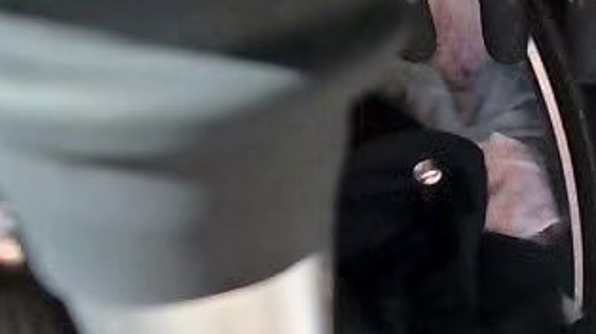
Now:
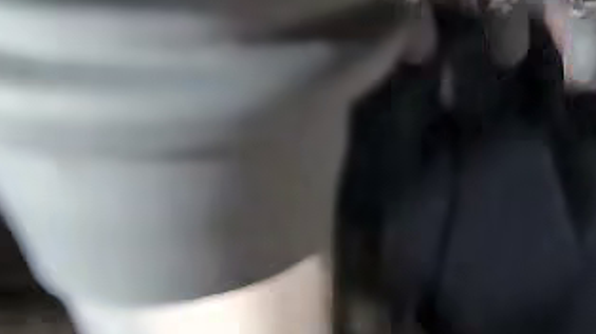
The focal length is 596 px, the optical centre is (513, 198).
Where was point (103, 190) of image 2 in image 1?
on the gripper
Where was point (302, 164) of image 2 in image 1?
on the gripper
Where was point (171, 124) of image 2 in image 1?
on the gripper
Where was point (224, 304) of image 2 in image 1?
on the gripper
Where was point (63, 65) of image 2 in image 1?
on the gripper
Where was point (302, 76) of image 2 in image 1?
on the gripper
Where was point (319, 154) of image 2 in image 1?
on the gripper
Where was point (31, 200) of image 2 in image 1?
on the gripper
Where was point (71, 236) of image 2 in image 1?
on the gripper
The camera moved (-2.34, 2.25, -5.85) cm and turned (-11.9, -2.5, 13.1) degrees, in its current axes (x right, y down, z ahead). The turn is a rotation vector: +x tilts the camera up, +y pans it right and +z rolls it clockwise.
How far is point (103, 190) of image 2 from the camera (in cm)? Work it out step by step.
Same point in image 1: it moves with the camera, so can't triangulate
Depth by eye ≈ 6.0 cm
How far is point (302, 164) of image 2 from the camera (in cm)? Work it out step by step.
Same point in image 1: it moves with the camera, so can't triangulate
Depth by eye ≈ 6.8 cm
